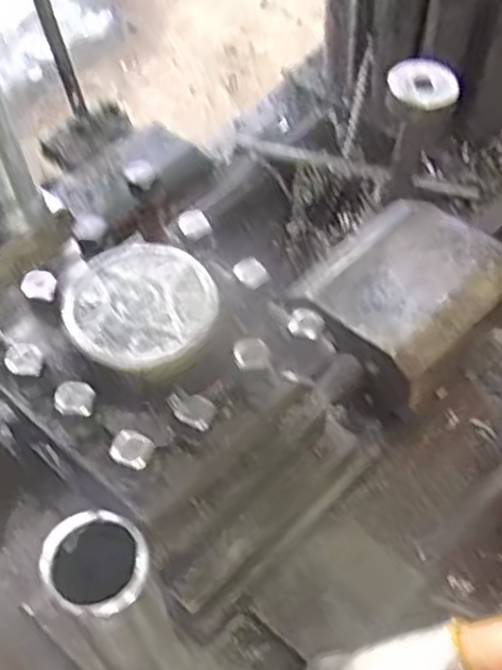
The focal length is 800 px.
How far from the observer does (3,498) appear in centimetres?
71.3

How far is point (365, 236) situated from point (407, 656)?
0.309 meters

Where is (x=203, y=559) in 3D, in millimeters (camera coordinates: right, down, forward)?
(-30, 141, 494)

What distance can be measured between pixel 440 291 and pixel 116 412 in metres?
0.265

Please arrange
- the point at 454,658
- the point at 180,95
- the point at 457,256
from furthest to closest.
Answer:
the point at 180,95 > the point at 457,256 > the point at 454,658

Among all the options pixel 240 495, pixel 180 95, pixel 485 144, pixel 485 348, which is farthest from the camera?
pixel 180 95

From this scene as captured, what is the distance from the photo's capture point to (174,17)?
7.930ft

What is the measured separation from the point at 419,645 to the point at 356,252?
284 mm

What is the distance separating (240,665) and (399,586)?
120 millimetres

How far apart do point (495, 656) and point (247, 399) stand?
0.190 metres

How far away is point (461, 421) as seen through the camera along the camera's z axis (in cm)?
62.9

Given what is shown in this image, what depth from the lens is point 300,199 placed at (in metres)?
0.844

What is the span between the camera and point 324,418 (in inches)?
20.98

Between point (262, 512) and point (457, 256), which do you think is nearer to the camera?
point (262, 512)

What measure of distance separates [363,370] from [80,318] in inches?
9.18

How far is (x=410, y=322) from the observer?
1.843 ft

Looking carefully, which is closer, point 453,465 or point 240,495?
point 240,495

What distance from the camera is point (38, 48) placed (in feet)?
7.252

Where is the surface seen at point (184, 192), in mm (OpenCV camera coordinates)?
(-69, -143, 830)

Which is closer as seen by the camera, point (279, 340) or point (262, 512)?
point (279, 340)

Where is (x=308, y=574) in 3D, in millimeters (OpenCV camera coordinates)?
(39, 163, 536)

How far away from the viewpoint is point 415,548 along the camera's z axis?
1.847ft

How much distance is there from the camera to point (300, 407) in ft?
1.687
